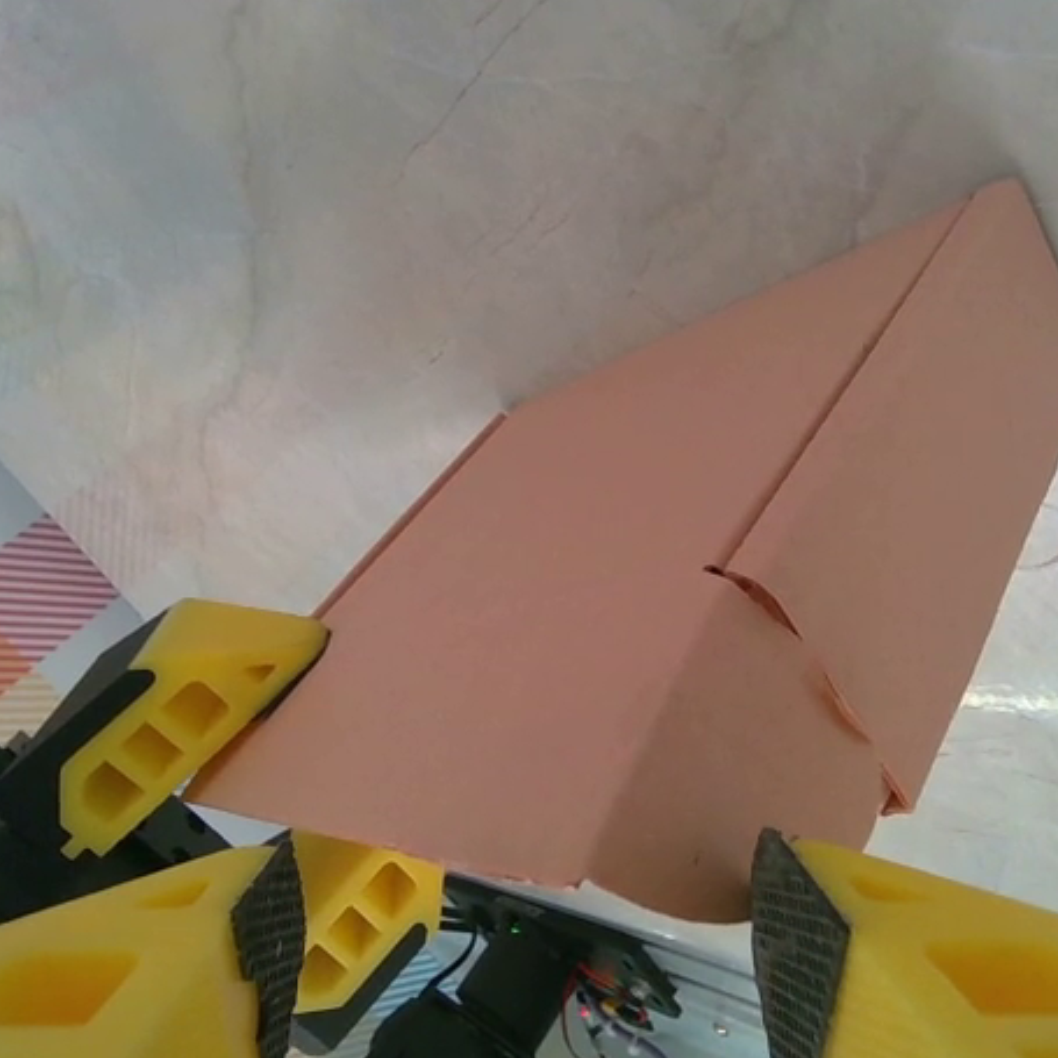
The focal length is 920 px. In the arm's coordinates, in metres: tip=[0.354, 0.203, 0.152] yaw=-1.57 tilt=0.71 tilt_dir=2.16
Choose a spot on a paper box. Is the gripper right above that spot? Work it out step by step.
Paper box: at (684, 612)
Spot straight below the gripper: (550, 854)
Error right in the picture ≈ -0.002 m
Error up in the picture ≈ 0.007 m
Picture right, in the arm's axes = (cos(yaw), sin(yaw)) = (cos(-1.57), sin(-1.57)) = (0.001, -1.000)
Picture up, in the arm's axes = (-sin(yaw), cos(yaw)) = (1.000, 0.001)
Move = error right * picture right + error up * picture up = -0.002 * (0.001, -1.000) + 0.007 * (1.000, 0.001) = (0.007, 0.002) m
New position = tip + move = (0.354, 0.203) + (0.007, 0.002) = (0.361, 0.205) m
Length of the move = sqrt(0.007^2 + 0.002^2) = 0.007 m
Lined up (within 0.02 m)? 0.007 < 0.02, so yes
